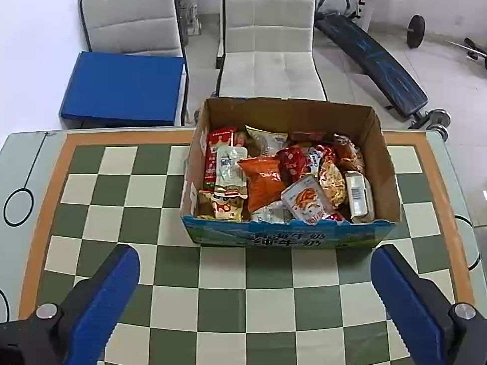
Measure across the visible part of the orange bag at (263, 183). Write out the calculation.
True size ≈ 8.3 cm
Edges: (257, 157), (268, 204)
Size in pixels = √((268 − 257)² + (204 − 157)²) = 48 px
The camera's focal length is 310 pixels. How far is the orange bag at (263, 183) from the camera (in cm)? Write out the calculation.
Distance = focal length × true size / size in pixels = 310 × 8.3 / 48 = 53.6 cm
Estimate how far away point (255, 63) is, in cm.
129.0
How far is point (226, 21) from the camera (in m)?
1.264
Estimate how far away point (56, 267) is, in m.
0.467
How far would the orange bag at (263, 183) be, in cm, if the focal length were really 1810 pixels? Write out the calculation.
Distance = focal length × true size / size in pixels = 1810 × 8.3 / 48 = 313.0 cm
